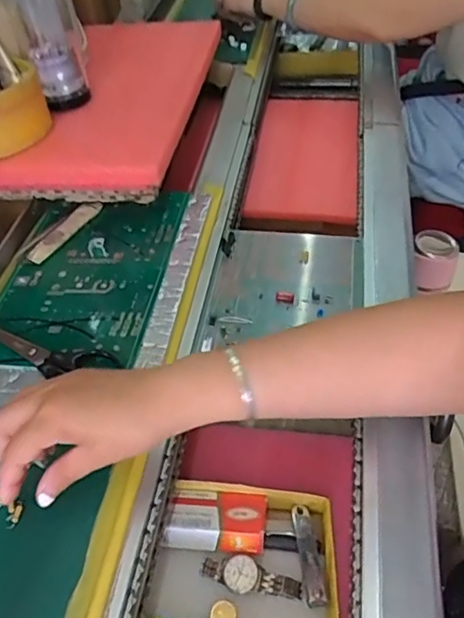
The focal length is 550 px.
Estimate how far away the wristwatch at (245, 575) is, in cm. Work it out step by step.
Edge pixels: (200, 573), (301, 582)
True size ≈ 7.7 cm
Size in the image = √((301 − 200)² + (582 − 573)²) = 101 px
Depth = focal length × true size / size in the image = 550 × 7.7 / 101 = 41.9 cm
